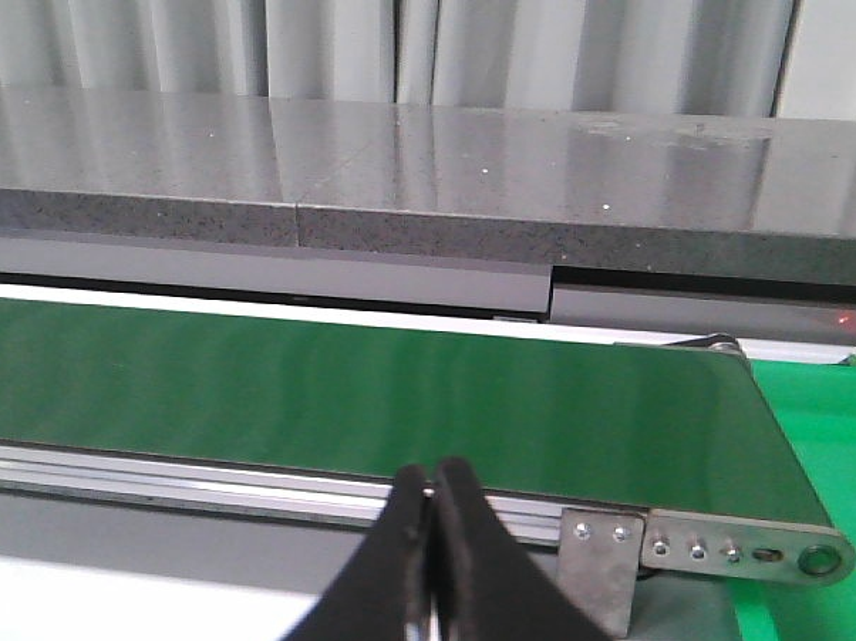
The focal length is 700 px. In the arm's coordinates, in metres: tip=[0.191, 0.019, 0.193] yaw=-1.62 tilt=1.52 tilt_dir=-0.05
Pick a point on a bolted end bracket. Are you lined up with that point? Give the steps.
Bolted end bracket: at (599, 540)
Where the gripper would land if lowered straight down: below the picture
Offset right in the picture ≈ 0.073 m
Offset up in the picture ≈ 0.144 m
Picture right, in the arm's axes = (cos(yaw), sin(yaw)) = (cos(-1.62), sin(-1.62)) = (-0.049, -0.999)
Picture up, in the arm's axes = (-sin(yaw), cos(yaw)) = (0.999, -0.049)
Move = offset right · picture right + offset up · picture up = 0.073 · (-0.049, -0.999) + 0.144 · (0.999, -0.049) = (0.140, -0.080) m
New position = tip + move = (0.191, 0.019) + (0.140, -0.080) = (0.331, -0.061) m
Length of the move = √(0.140² + (-0.080)²) = 0.161 m
Lined up (within 0.02 m)? 0.161 ≥ 0.02, so no
